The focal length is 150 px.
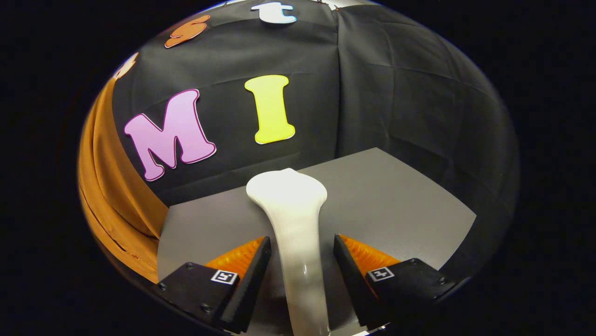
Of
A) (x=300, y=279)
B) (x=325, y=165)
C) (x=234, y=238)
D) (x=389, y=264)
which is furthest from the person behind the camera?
(x=325, y=165)

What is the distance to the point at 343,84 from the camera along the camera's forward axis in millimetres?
637

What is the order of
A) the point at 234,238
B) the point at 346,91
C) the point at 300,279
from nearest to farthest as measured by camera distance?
the point at 300,279
the point at 234,238
the point at 346,91

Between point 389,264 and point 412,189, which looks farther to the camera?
point 412,189

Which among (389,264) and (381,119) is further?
(381,119)

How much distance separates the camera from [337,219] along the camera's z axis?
0.617 feet

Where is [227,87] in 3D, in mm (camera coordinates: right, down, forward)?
(-275, -368, 432)

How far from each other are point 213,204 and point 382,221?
0.924 ft

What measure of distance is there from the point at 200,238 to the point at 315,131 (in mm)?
709

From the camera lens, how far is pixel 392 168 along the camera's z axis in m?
0.268

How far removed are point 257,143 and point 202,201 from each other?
416 millimetres

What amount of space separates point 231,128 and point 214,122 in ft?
0.244

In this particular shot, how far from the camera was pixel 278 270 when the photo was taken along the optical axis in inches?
5.33

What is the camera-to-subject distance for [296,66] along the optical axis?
0.506m

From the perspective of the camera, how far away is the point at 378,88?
1.735ft

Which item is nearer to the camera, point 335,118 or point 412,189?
point 412,189

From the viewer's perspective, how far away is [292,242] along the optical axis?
14.3 centimetres

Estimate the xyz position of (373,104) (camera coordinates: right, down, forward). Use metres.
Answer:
(0.340, -0.381, 0.597)

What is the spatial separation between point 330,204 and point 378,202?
0.239ft

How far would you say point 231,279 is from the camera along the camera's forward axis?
0.060 m

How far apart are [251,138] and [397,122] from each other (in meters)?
0.638

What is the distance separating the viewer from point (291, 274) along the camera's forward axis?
0.377 ft

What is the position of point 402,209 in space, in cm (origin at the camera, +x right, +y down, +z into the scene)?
(14.5, 5.8, 17.8)
